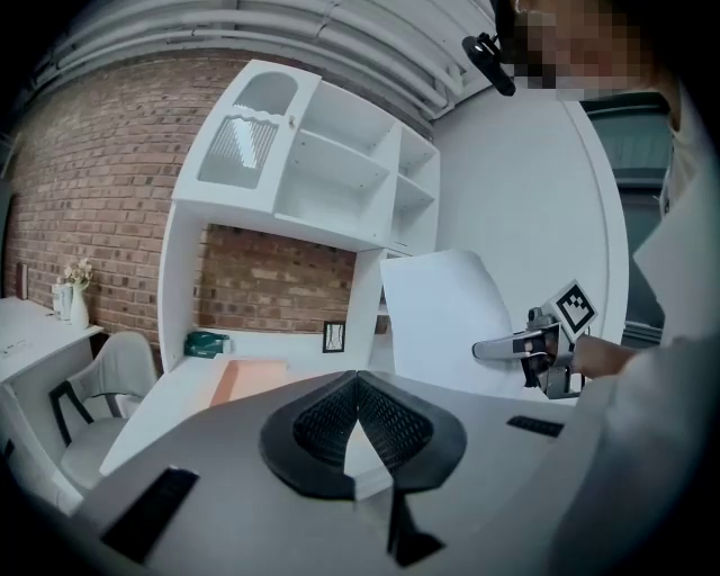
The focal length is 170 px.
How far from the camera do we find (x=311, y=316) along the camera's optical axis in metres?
0.843

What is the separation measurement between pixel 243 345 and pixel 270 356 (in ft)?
0.408

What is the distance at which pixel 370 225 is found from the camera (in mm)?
714

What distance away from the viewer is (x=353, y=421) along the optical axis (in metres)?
0.096

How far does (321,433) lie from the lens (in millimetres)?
67

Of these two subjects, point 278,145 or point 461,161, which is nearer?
point 278,145

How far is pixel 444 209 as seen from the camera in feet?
3.571

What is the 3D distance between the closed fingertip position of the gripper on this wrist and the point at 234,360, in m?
0.547

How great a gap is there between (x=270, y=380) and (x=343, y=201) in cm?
81.7

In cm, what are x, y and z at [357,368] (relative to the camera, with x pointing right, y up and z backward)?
(0.2, -34.4, -69.0)

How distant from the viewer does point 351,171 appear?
650 millimetres

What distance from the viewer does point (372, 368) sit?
2.225 feet

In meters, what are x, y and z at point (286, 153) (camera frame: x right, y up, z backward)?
(-0.211, 0.407, -0.410)

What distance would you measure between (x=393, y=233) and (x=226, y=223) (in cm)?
81.1

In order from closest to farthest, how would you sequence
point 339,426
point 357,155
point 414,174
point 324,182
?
point 339,426 < point 357,155 < point 324,182 < point 414,174

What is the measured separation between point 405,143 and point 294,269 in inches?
34.86

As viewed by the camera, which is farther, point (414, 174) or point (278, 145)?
point (414, 174)

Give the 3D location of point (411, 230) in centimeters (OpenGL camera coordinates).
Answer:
(29.9, 32.2, -88.2)

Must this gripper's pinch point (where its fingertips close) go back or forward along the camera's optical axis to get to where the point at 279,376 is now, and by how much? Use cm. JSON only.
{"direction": "forward", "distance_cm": 40.3}

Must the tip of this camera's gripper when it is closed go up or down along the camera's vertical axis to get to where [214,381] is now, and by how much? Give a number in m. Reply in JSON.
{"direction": "down", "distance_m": 0.180}

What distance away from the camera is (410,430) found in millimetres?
61

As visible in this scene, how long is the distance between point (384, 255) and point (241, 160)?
1.882ft

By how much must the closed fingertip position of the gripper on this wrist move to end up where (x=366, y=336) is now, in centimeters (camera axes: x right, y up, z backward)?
(3.1, -14.7, -57.5)

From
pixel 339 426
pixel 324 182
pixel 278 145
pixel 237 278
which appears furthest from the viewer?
pixel 324 182

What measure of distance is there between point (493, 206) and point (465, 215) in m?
0.191

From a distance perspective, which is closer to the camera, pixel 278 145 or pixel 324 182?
pixel 278 145

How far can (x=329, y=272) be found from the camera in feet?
2.834
